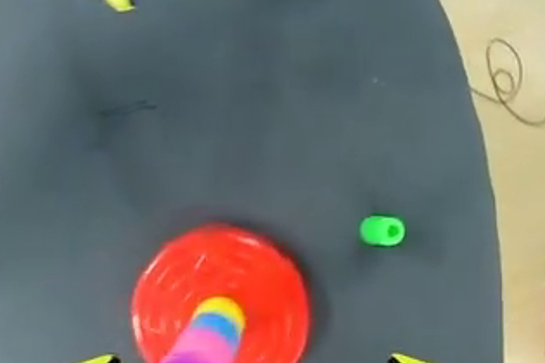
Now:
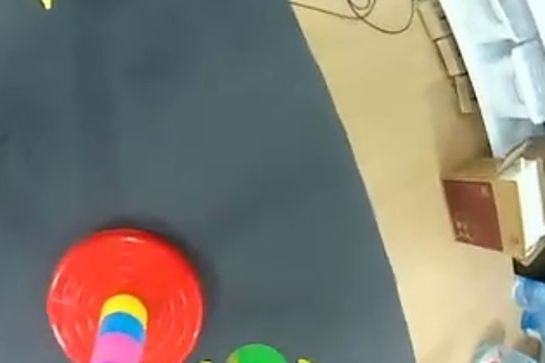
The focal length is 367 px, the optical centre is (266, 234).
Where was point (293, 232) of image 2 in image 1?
[420, 287]
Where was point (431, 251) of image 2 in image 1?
[521, 358]
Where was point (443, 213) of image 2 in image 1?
[543, 321]
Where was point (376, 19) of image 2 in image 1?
[516, 106]
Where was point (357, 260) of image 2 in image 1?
[474, 334]
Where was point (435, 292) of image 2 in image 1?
out of view
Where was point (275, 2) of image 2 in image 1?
[445, 45]
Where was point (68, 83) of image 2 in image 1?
[226, 67]
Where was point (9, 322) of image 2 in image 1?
[86, 288]
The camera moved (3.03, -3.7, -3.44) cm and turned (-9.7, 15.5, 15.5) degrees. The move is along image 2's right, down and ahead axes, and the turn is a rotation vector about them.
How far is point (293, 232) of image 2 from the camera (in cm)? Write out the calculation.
Match in image 1: (420, 287)
Lens distortion: too large to triangulate
Depth by eye ~ 42.2 cm
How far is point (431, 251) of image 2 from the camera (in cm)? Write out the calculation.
Match in image 1: (521, 358)
Lens distortion: too large to triangulate
Depth by eye ~ 144.2 cm
